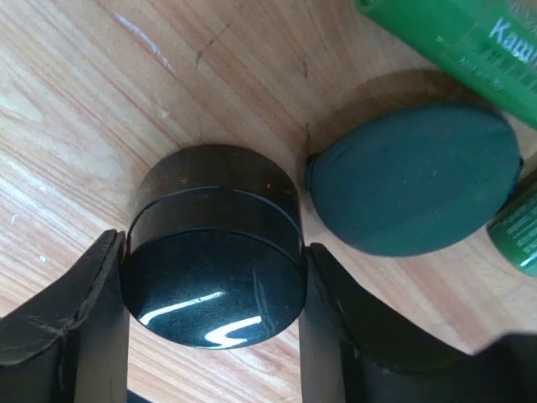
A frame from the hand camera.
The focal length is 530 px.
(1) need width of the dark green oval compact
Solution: around 5.0 centimetres
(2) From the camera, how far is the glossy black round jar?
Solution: around 12.1 centimetres
